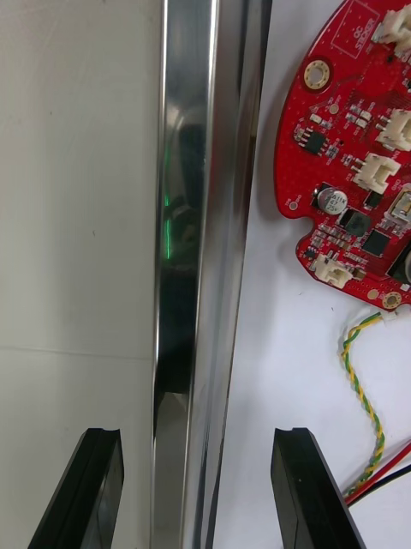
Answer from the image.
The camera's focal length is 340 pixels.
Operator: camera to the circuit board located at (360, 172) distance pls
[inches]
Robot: 3.4 inches.
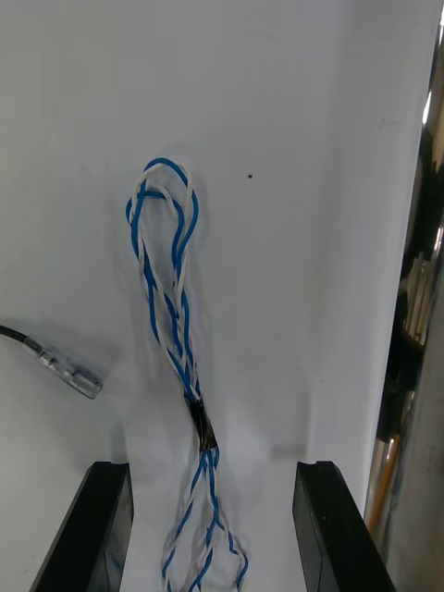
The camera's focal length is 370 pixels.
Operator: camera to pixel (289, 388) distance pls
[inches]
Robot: 4.1 inches.
